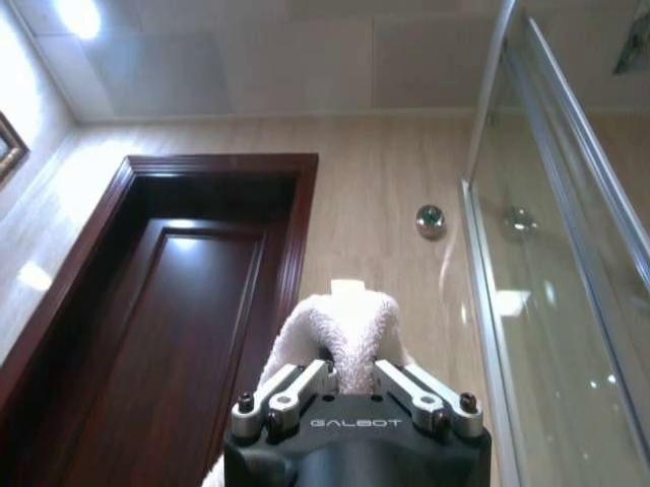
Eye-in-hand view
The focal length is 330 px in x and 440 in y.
- If you measured straight from the spot at pixel (286, 167) to the spot at pixel (507, 443) with a ruler, what would you get (centimeters)?
- 93.6 cm
- Determine whether the spot at pixel (363, 354) is positioned at a distance of less than 10 cm from the camera. Return a boolean.
- False
- The spot at pixel (152, 358) — depth (centimeters)?
- Somewhere near 102.2 cm.
- Tell me which of the spot at pixel (507, 443) and the spot at pixel (195, 331) is more distant from the lens.
- The spot at pixel (195, 331) is the farther one.
- how far away is the spot at pixel (169, 428) from the camera in this shot
Give it in centimeters.
- 91.1 cm from the camera.
- Need depth of the spot at pixel (286, 167) from the camera. Give it in centimeters.
- 123.1 cm or so.
- Report the point-to-point distance between the spot at pixel (95, 187) and the spot at pixel (363, 354). Give it in centimeters.
- Estimated: 147.8 cm.
- For the log: distance between the spot at pixel (169, 428) and the spot at pixel (152, 358) (centimeters)?
- Roughly 19.4 cm in a straight line.
